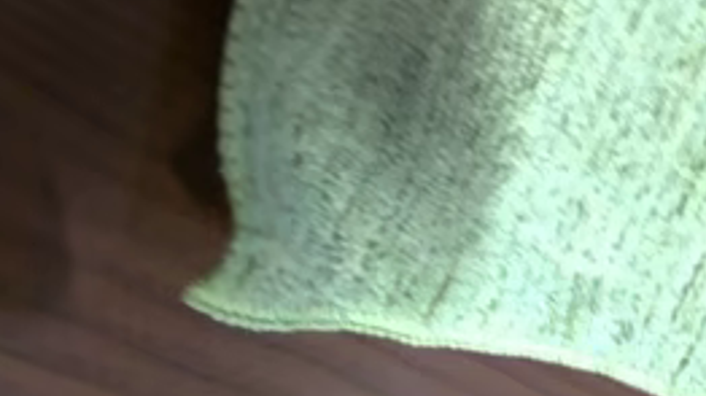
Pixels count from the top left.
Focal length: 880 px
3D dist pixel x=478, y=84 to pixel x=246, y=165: 48 mm
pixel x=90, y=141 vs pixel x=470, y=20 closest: Pixel x=90, y=141
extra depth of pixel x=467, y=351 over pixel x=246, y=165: 55 mm
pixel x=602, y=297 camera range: 187 mm
